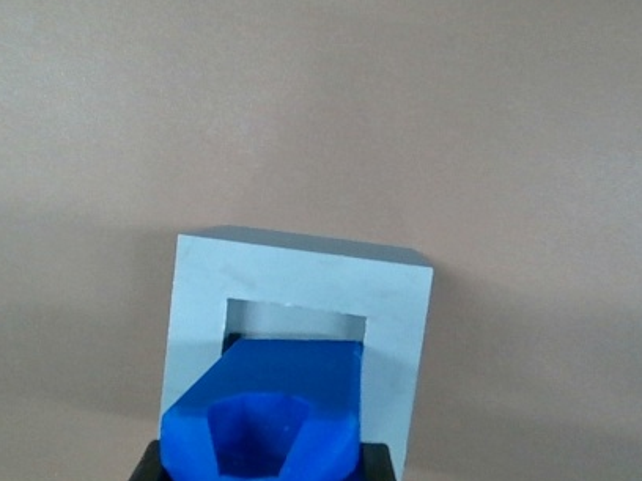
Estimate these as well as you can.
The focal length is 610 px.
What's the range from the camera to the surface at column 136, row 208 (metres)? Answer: It's about 0.294 m away.
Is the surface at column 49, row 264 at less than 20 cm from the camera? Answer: Nope
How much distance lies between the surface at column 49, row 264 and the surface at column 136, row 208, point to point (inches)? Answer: Looks like 2.1 in.
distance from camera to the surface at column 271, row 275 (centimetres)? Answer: Close to 21.0 cm.
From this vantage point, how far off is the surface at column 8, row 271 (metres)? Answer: Around 0.298 m.
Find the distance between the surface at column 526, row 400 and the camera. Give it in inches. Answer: It's 11.5 in away.
